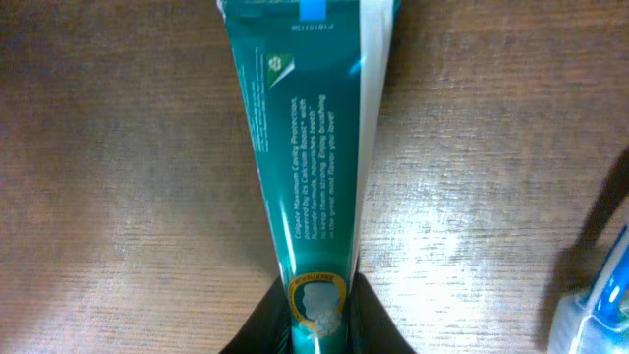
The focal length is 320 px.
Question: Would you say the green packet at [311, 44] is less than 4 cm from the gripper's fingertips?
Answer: No.

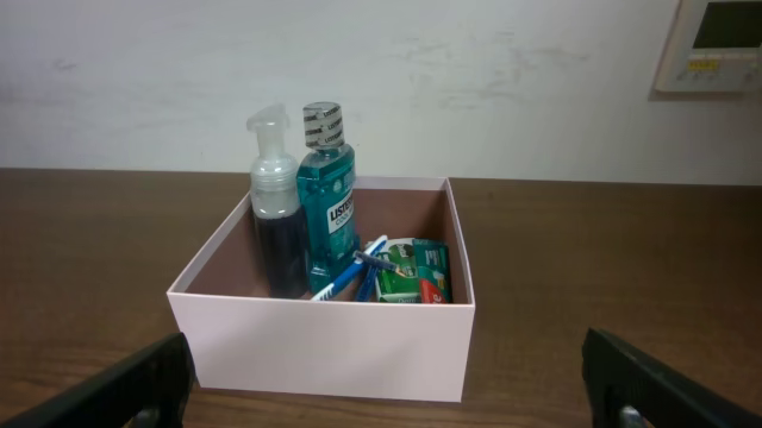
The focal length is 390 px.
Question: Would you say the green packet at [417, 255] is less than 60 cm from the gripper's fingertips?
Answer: Yes.

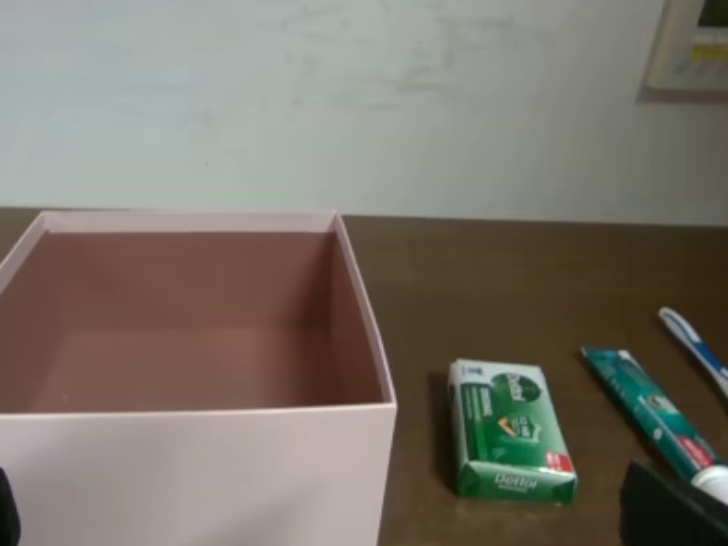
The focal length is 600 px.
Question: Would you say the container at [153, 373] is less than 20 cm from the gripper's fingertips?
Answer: No.

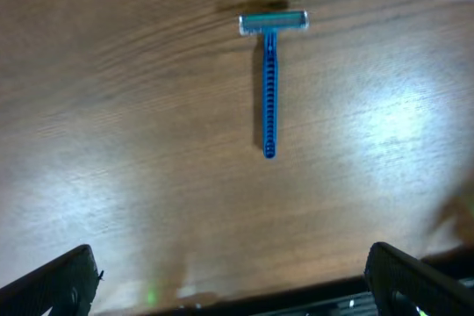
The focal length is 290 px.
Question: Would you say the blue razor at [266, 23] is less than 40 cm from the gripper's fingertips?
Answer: Yes.

